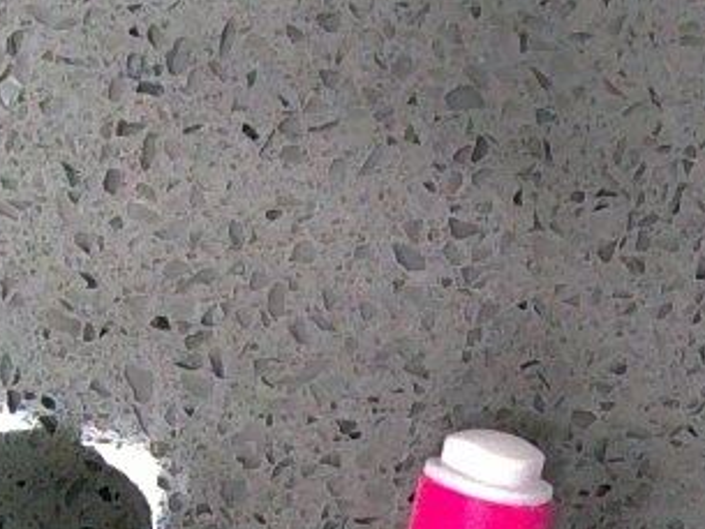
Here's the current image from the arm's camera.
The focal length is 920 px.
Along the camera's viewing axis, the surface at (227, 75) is 10 cm out.
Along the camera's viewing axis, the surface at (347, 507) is 10 cm out.
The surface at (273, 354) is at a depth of 10 cm.
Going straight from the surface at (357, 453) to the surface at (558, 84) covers 5 cm.
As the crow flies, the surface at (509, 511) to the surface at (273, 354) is 3 cm.
